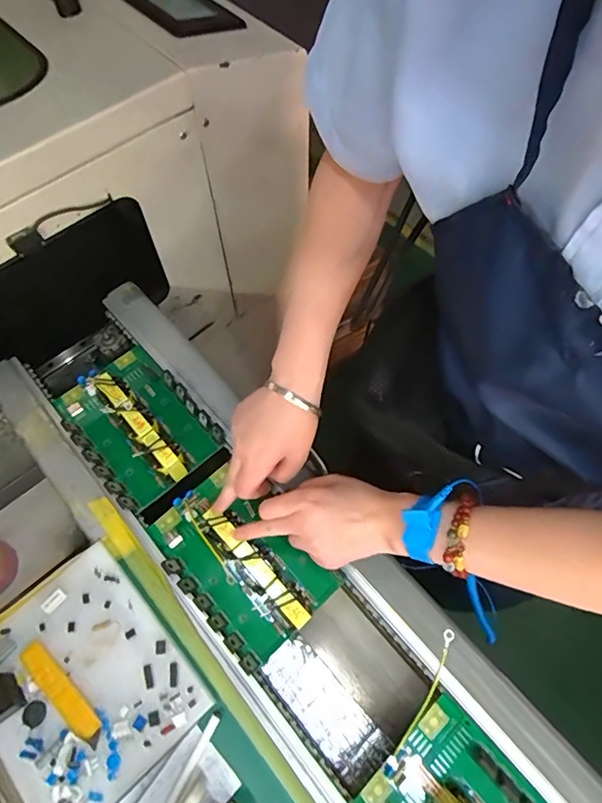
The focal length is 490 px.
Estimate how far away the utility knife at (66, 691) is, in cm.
42.5
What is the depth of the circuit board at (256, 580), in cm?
47.6
